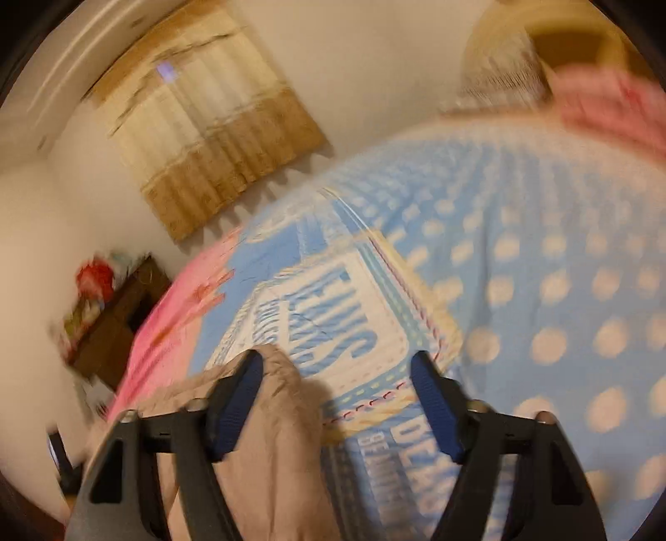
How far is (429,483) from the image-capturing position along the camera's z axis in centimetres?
12.2

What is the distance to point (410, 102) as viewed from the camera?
5.032 feet

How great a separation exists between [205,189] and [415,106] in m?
1.71

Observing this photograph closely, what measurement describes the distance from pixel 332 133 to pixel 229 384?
6.298 ft

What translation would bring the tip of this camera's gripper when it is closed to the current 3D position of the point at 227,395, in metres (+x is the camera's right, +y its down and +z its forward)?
(-0.038, 0.001, -0.053)

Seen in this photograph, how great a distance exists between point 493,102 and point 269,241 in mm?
1039

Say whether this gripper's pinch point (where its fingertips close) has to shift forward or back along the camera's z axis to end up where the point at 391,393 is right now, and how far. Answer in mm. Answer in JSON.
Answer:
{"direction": "forward", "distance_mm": 64}

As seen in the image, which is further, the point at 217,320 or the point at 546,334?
the point at 217,320

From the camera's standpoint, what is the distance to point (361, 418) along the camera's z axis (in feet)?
0.62

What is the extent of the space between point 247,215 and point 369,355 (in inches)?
74.24

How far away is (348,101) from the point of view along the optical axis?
4.943 ft

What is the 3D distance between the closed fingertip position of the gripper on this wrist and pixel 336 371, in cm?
11.9

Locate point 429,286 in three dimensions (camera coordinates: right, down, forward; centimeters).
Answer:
(10.0, 0.1, 26.2)

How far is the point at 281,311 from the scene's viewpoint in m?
0.37

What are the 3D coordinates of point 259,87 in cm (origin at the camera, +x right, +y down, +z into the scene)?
(-53.3, -138.0, 133.2)

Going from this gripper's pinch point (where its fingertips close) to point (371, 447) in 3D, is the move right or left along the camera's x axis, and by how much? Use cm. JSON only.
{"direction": "right", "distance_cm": 2.6}

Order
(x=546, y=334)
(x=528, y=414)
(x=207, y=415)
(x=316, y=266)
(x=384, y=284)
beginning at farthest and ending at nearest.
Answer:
(x=316, y=266)
(x=384, y=284)
(x=546, y=334)
(x=528, y=414)
(x=207, y=415)

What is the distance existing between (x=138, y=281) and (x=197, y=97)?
4.825 feet

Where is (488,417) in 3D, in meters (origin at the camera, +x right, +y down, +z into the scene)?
(0.049, 0.042, 0.063)

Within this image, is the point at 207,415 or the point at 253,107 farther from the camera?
the point at 253,107

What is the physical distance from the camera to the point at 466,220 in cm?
31.2

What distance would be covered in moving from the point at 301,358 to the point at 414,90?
2.08 meters

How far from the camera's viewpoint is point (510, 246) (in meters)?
0.24

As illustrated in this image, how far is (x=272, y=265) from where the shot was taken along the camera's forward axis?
1.720 feet

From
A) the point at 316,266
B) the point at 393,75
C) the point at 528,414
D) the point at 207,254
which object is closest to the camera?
the point at 528,414

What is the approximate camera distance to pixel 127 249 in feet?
5.73

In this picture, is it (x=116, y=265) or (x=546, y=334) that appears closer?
(x=546, y=334)
